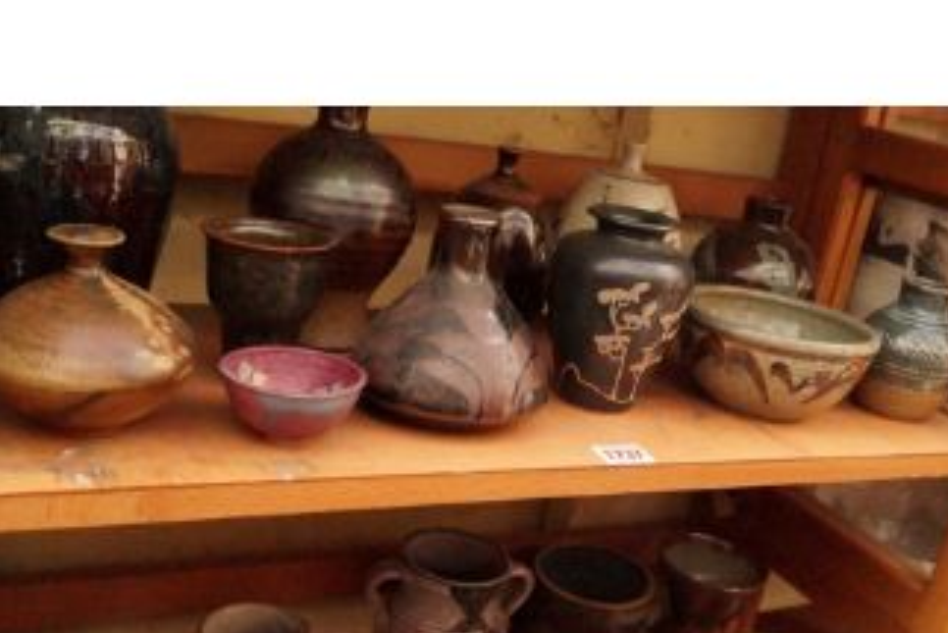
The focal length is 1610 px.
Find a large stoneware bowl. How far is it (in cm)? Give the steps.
Location: (775, 351)
Endpoints: (687, 337), (867, 369)
Size in pixels = sqrt((867 - 687)^2 + (369 - 337)^2) = 183 px
Physical size: about 14.3 cm
Distance from the camera = focal length * physical size / size in pixels = 1610 * 14.3 / 183 = 125.8 cm
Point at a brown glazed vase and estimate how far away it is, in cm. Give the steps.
Location: (454, 340)
Endpoints: (448, 428), (460, 204)
Size in pixels = sqrt((460 - 448)^2 + (428 - 204)^2) = 224 px
Physical size: about 16.1 cm
Distance from the camera = focal length * physical size / size in pixels = 1610 * 16.1 / 224 = 115.7 cm
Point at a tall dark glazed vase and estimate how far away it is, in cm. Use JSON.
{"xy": [51, 186], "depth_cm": 109.8}
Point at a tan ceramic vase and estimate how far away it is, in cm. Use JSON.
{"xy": [80, 342], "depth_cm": 103.3}
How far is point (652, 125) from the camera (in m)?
1.608
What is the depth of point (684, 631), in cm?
161.1
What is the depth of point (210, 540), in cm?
161.4
